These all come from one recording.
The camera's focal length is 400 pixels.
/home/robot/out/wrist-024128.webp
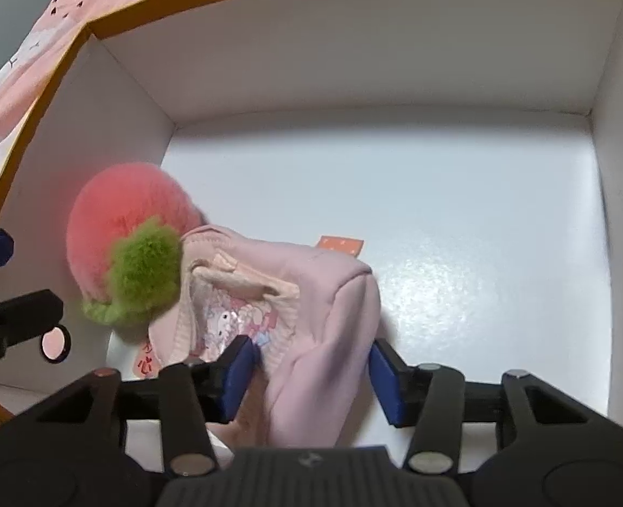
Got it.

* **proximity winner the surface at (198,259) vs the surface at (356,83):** surface at (198,259)
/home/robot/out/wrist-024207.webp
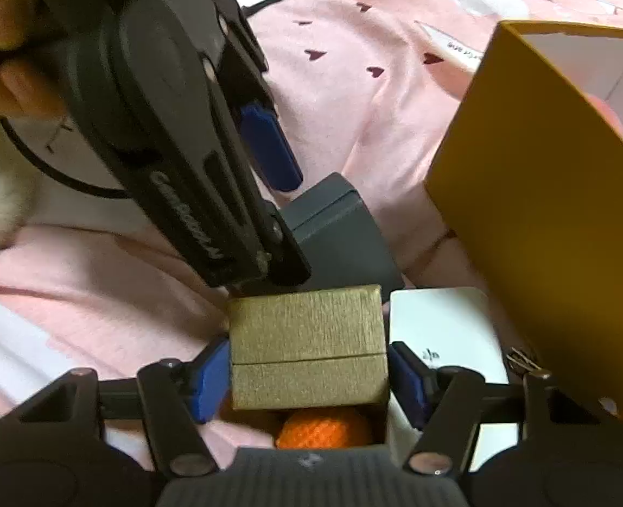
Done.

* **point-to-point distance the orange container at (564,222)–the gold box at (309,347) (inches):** 5
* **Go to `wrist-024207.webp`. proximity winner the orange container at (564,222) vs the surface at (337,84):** orange container at (564,222)
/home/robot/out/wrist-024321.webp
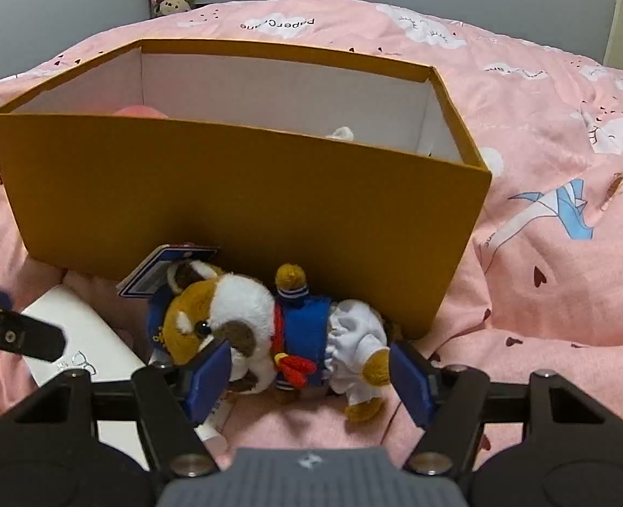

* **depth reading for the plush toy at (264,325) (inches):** 8
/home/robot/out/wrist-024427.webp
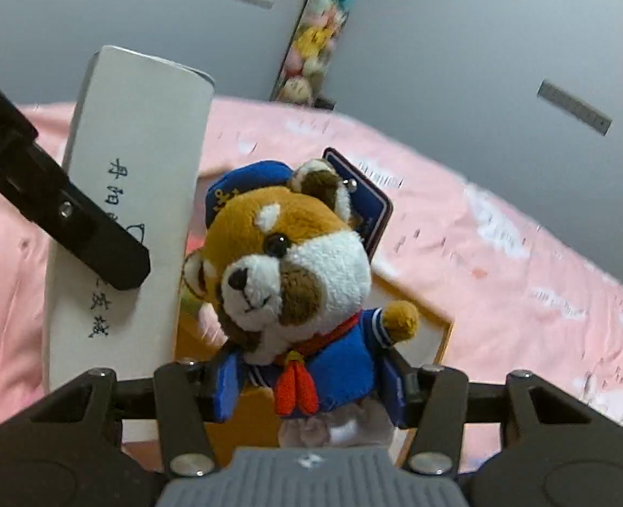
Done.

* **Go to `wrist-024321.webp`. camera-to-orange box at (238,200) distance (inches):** 8
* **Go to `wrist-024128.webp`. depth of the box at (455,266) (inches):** 8
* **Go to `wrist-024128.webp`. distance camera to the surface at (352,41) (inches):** 8
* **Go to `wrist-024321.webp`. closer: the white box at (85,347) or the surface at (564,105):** white box at (85,347)
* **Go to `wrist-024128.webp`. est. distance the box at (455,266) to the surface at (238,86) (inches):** 7
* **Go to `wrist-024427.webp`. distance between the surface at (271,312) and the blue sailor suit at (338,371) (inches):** 1
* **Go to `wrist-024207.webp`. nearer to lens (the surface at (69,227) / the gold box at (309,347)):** gold box at (309,347)
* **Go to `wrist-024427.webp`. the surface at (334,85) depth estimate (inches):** 93
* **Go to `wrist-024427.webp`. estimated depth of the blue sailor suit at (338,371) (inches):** 4
